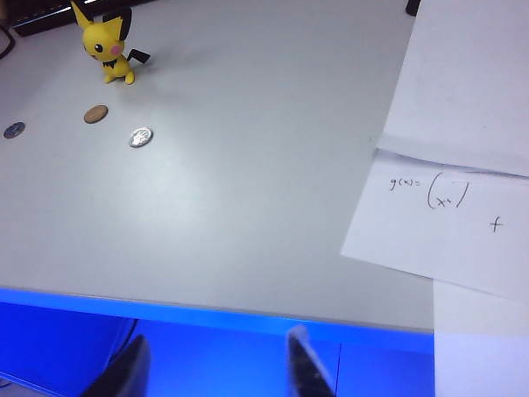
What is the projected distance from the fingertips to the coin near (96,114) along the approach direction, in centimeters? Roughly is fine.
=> 24
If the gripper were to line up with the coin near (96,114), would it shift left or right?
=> left
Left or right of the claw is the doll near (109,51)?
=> left
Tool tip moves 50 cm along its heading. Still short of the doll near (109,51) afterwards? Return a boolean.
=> False
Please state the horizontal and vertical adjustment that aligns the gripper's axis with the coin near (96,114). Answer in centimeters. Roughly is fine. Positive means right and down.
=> [-12, 4]
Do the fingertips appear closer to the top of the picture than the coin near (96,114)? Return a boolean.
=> False
